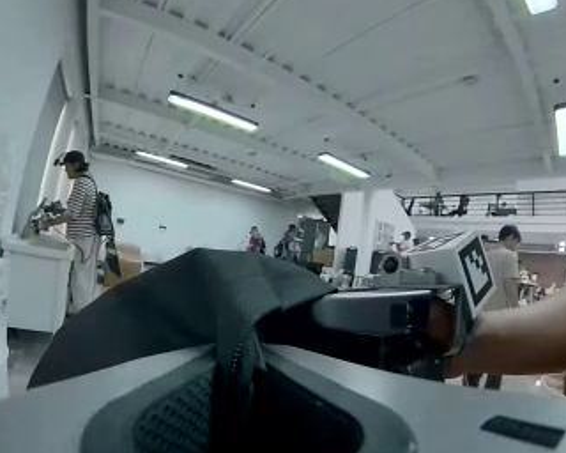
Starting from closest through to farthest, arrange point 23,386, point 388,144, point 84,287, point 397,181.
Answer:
point 23,386, point 84,287, point 388,144, point 397,181

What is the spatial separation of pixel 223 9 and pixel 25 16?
4.754 feet

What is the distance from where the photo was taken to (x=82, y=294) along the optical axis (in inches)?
79.92

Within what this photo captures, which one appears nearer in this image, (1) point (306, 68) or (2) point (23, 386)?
(2) point (23, 386)

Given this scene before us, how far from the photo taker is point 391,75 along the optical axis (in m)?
2.339

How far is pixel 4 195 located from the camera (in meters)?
0.649

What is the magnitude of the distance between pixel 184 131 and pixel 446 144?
4022 millimetres

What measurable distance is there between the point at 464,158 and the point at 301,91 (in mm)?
2981

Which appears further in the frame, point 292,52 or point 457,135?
point 457,135

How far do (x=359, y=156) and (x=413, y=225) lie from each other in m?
2.197

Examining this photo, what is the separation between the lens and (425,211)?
17.736 feet

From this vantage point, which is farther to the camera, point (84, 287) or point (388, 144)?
point (388, 144)

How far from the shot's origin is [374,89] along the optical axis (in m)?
2.627

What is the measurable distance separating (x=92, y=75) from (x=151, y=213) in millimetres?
2540

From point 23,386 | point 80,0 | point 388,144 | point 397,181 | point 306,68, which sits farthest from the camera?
point 397,181

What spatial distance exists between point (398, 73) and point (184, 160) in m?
3.515

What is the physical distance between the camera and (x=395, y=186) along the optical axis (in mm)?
4478

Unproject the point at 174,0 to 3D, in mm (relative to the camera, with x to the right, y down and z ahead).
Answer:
(-790, -1788, 1578)

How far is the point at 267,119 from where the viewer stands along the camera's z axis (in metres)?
3.615

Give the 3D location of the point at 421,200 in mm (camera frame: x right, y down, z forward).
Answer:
(2938, -515, 5447)

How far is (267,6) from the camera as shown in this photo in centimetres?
166.3

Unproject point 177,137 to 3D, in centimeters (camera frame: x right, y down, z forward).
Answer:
(-178.2, -155.0, 418.9)

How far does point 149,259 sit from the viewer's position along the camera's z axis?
14.463 feet
